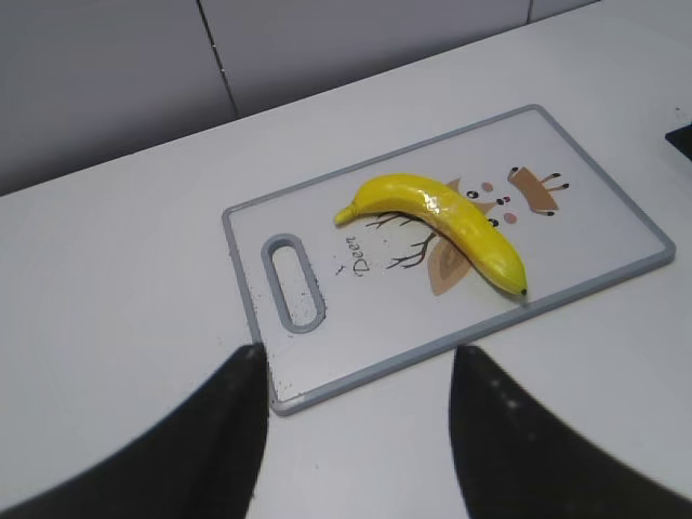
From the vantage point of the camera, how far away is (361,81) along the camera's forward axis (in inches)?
25.73

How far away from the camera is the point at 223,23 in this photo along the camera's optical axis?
0.589 metres

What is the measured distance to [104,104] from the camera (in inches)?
24.12

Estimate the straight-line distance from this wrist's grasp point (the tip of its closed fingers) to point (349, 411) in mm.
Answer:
306

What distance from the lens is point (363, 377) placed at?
0.418m

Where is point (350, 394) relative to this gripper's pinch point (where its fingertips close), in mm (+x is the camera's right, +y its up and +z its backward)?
(-1, -86, -299)

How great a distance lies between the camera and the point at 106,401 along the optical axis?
44.7 centimetres

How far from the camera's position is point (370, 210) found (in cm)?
50.5

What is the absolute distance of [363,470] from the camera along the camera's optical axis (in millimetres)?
383

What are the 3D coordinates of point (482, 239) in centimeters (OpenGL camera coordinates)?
(11.1, 0.4, -44.2)

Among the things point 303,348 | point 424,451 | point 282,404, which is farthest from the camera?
point 303,348

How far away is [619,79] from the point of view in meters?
0.581

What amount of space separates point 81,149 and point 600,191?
0.580m

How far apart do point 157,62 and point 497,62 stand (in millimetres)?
391

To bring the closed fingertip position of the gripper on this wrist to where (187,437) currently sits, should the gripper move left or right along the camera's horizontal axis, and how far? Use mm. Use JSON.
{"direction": "left", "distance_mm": 26}

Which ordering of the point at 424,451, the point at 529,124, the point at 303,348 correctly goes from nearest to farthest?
the point at 424,451 < the point at 303,348 < the point at 529,124

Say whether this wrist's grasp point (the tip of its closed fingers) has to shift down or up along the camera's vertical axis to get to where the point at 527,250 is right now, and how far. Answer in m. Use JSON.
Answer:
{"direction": "up", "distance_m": 0.027}

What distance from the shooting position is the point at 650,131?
1.736 ft

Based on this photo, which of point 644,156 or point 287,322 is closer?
point 287,322

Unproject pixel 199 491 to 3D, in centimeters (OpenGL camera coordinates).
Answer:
(-2.0, -3.3, -7.2)

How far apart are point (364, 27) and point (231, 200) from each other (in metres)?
0.269

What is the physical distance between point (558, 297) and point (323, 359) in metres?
0.198

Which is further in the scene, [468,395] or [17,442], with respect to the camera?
[17,442]

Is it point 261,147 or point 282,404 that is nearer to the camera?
point 282,404

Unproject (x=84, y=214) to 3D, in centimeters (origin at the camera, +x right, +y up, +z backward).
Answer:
(-29.1, 3.2, -58.9)

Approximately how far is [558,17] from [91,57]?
0.548 meters

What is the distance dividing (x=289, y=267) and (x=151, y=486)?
43.3cm
